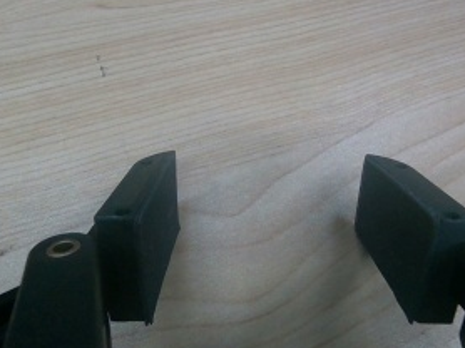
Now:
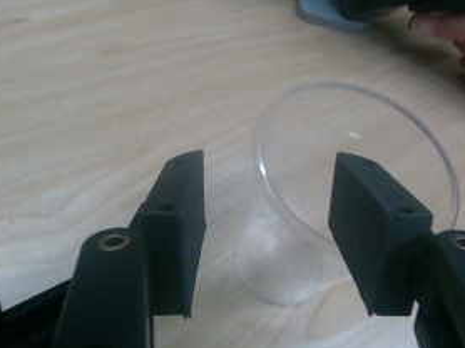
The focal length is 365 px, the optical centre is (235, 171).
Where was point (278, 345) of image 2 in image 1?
out of view
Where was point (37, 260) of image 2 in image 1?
[213, 294]
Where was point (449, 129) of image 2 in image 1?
out of view
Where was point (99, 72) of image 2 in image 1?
out of view
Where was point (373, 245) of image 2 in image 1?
on the gripper
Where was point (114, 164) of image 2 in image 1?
[329, 136]
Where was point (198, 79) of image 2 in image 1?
[444, 9]
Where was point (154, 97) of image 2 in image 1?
[379, 33]
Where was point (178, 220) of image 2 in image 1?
on the gripper
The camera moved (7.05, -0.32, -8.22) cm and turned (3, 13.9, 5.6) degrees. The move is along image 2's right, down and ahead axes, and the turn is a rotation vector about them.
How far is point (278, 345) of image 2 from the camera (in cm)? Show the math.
Match in image 1: out of view, so can't triangulate
Depth by eye: about 17.2 cm
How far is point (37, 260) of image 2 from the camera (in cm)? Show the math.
Match in image 1: (213, 294)
Lens distortion: small
With the camera's turn undone = (213, 294) rotated by (-3, -13.9, -5.6) degrees = (134, 328)
Parallax in x = 134 - 37 = 97 px
Pixels from centre = 134 - 235 = -101 px
Depth = (focal length * move right - pixels from centre * move ahead) / parallax = (365 * 7.05 - (-101) * (-8.22)) / 97 = (2573.25 - 830.22) / 97 = 1743.03 / 97 = 18.0 cm
